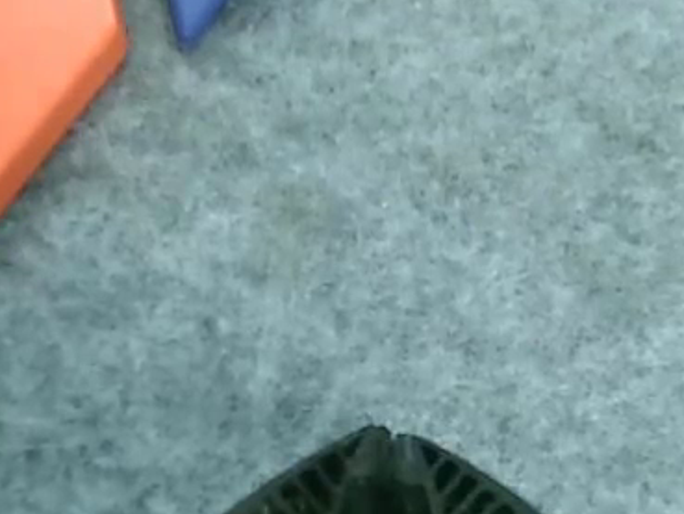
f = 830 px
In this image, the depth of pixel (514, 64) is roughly 15cm.
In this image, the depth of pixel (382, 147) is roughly 15cm.
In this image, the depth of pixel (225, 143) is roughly 15cm.
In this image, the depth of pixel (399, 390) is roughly 14cm.
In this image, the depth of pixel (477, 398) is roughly 14cm.
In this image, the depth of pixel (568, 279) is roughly 14cm.
